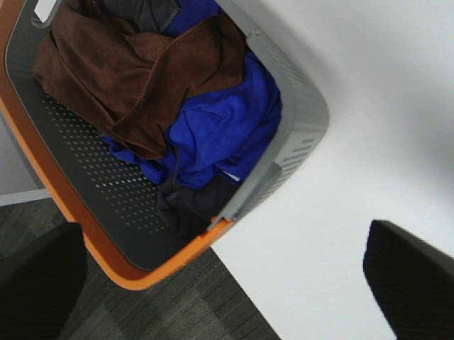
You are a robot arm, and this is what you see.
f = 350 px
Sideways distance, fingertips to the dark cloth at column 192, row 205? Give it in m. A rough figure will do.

0.04 meters left

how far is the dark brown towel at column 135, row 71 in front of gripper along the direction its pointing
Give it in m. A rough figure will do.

0.35 meters

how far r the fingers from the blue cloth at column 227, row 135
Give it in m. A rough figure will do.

0.28 meters

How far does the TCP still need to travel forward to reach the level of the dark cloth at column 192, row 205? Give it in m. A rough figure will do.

0.28 meters

